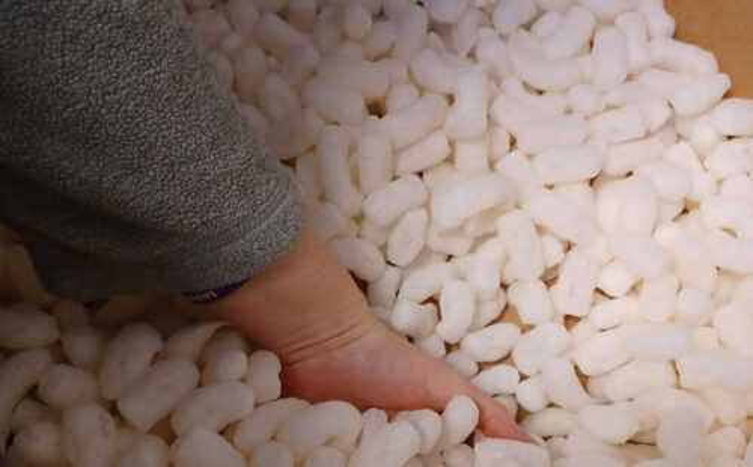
The longest side of the white packing peanut at pixel 338,169 is approximately 44 millimeters.
Looking through the camera, the white packing peanut at pixel 338,169 is about 628 millimeters away.
